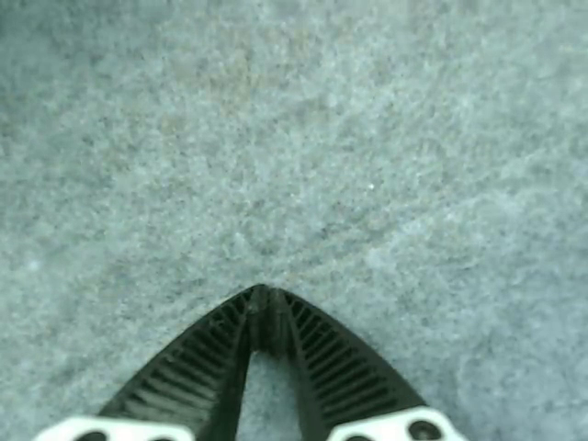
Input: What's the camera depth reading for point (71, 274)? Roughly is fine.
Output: ~13 cm
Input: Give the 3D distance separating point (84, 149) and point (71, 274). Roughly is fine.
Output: ~4 cm
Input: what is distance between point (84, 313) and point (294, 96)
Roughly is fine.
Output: ~9 cm
